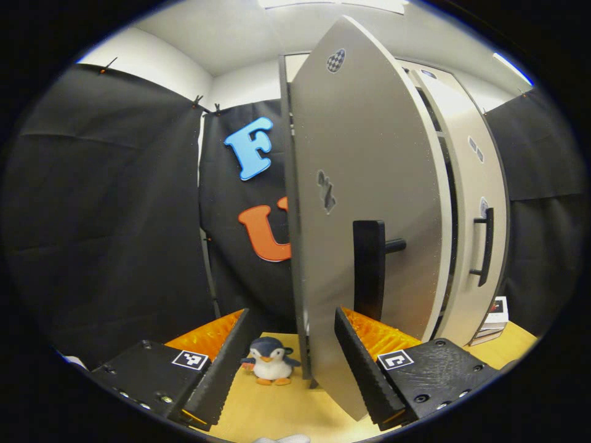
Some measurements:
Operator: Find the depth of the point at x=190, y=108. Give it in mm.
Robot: 730 mm
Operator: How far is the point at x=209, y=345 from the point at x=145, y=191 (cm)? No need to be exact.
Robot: 74 cm
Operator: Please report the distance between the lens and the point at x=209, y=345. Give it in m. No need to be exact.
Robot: 0.08 m
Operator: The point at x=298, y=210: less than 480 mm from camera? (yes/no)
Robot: Yes
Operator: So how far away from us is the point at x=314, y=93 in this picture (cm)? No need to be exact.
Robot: 23 cm
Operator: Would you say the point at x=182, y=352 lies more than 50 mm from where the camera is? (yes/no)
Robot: Yes
